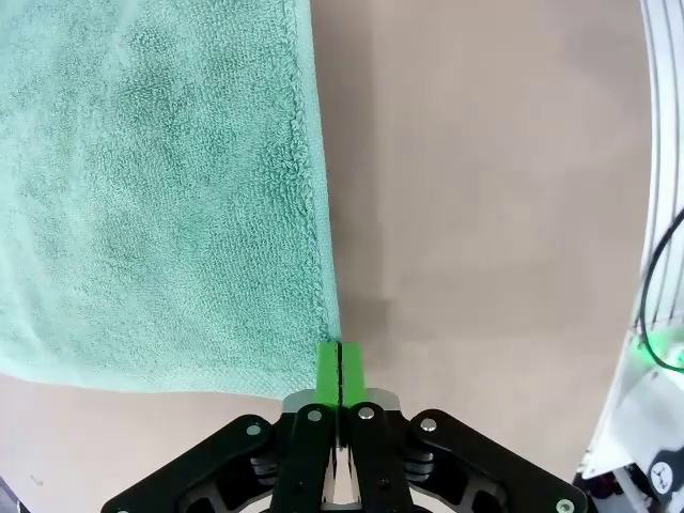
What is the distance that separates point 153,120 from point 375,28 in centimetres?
9.6

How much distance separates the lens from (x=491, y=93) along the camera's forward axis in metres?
0.139

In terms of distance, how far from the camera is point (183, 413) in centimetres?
20.4

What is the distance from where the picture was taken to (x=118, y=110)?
136 mm

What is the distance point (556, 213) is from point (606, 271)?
47mm

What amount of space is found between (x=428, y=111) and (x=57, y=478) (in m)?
0.416

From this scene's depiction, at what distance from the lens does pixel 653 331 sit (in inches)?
12.85

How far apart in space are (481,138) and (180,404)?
20.8 centimetres

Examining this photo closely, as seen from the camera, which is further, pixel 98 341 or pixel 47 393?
pixel 47 393

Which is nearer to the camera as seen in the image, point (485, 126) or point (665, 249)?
point (485, 126)

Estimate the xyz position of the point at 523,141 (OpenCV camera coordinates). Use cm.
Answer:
(7.6, -5.1, 14.5)

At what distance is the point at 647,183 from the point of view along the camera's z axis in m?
0.146

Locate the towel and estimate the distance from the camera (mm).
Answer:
(161, 192), 149 mm

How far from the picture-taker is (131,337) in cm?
17.7

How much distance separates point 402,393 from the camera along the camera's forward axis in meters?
0.192

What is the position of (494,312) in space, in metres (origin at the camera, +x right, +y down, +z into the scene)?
(0.073, 0.023, 0.173)

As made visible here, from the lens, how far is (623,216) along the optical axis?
0.502 feet

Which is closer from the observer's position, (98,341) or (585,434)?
(98,341)
